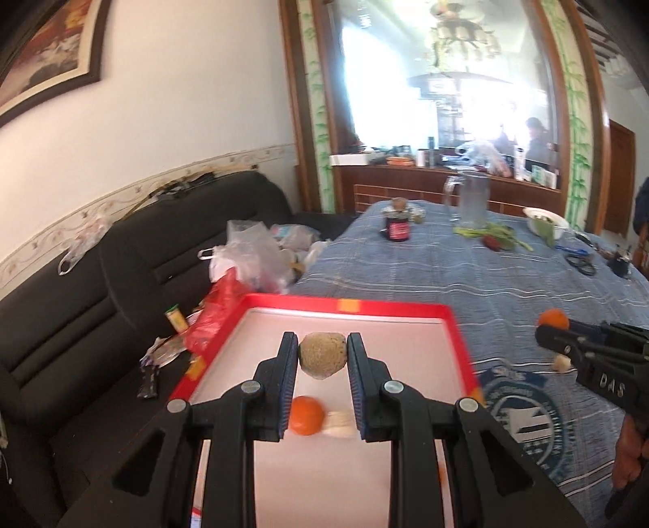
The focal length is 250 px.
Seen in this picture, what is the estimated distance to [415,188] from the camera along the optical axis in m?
1.075

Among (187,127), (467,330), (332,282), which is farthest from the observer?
(187,127)

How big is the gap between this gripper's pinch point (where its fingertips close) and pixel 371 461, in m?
0.115

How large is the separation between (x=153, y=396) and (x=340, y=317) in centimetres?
63.6

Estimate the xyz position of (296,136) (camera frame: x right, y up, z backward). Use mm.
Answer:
(-159, 848, -1367)

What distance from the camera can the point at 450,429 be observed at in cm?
6.0

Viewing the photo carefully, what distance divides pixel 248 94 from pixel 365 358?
1.705m

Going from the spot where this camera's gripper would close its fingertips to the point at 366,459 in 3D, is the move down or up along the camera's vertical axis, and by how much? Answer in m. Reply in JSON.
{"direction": "down", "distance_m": 0.107}

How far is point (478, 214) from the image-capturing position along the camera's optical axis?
1.636 ft

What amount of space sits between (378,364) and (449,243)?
47.2 cm

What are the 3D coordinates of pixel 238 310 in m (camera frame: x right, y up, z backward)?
(-0.104, -0.044, -0.297)

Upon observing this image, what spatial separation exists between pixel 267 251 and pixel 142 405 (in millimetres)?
641

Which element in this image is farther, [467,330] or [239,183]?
[239,183]

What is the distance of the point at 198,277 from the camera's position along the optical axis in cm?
92.6

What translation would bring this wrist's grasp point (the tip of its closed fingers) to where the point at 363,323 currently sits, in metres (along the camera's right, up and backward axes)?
(0.051, -0.024, -0.169)

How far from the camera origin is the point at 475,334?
10.22 inches

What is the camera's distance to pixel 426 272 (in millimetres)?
396

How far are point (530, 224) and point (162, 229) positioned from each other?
4.140 ft

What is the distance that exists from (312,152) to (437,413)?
1630 mm

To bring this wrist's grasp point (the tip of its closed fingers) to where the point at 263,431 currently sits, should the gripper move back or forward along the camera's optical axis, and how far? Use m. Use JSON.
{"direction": "back", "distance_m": 0.065}

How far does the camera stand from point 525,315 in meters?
0.266

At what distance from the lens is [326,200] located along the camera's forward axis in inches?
63.49

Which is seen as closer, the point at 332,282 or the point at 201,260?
the point at 332,282

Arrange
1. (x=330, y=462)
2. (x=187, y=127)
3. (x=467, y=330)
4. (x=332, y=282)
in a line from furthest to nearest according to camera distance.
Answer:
(x=187, y=127) → (x=332, y=282) → (x=467, y=330) → (x=330, y=462)

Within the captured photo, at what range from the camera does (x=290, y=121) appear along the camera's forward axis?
1574 millimetres

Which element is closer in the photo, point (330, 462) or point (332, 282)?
point (330, 462)

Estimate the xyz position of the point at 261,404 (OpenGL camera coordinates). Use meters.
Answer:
(-0.020, -0.043, -0.073)
